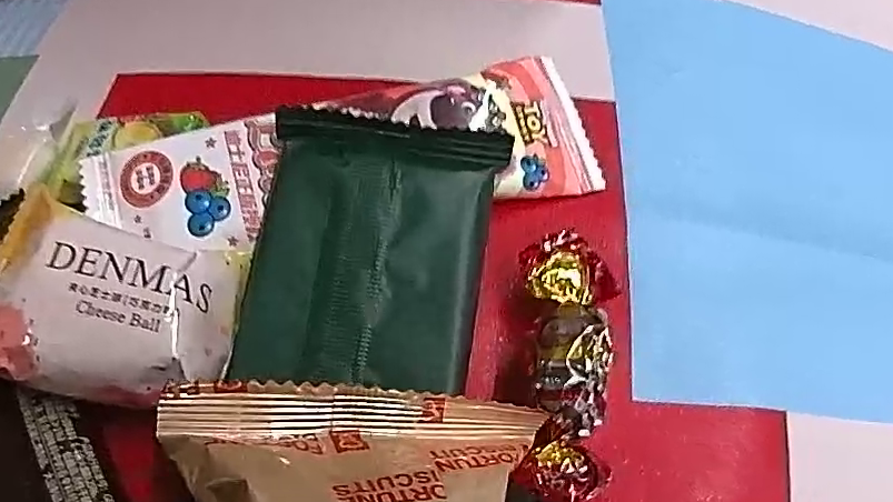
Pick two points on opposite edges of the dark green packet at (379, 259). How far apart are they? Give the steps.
Actual size ≈ 4.7 cm
Opposite edges: (258, 235), (479, 279)
Size in pixels = √((479 − 258)² + (279 − 235)²) = 225 px
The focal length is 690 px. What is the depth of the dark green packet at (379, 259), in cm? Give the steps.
Depth = focal length × actual size / size in pixels = 690 × 4.7 / 225 = 14.4 cm
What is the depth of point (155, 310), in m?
0.13
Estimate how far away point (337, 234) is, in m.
0.14
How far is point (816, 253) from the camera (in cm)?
15.5
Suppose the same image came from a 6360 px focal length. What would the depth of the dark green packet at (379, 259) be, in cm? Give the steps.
Depth = focal length × actual size / size in pixels = 6360 × 4.7 / 225 = 132.9 cm
